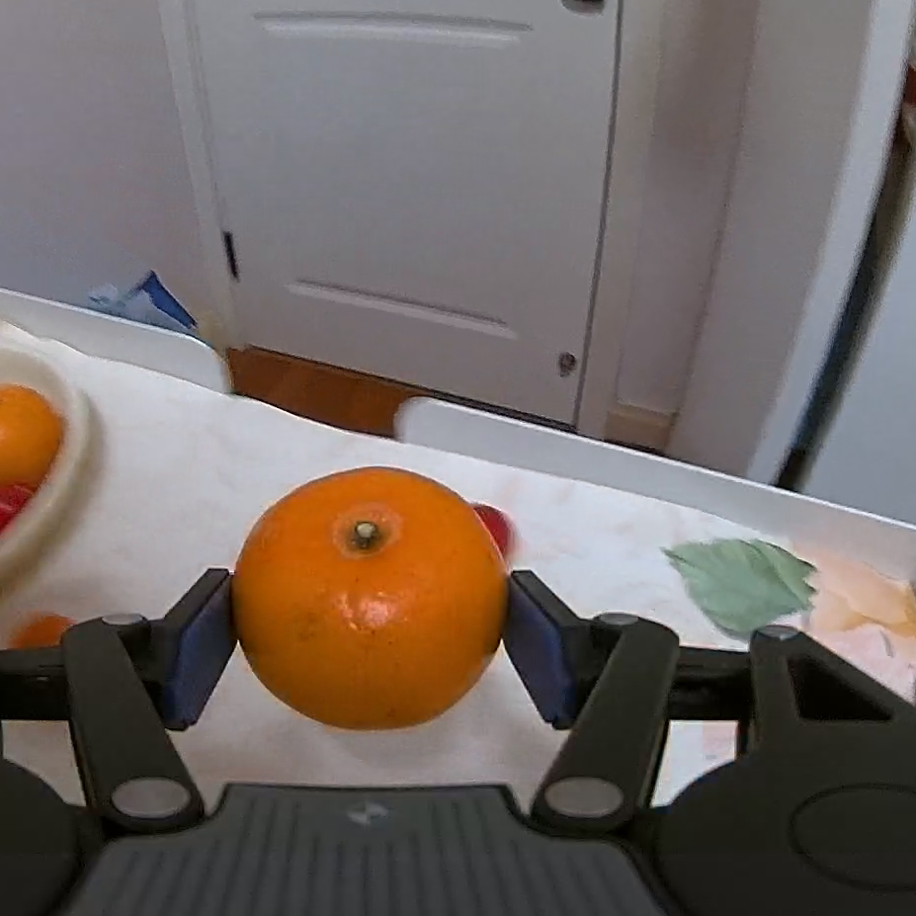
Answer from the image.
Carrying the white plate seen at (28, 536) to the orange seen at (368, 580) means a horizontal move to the right in the frame.
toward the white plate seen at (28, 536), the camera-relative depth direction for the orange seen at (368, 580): farther
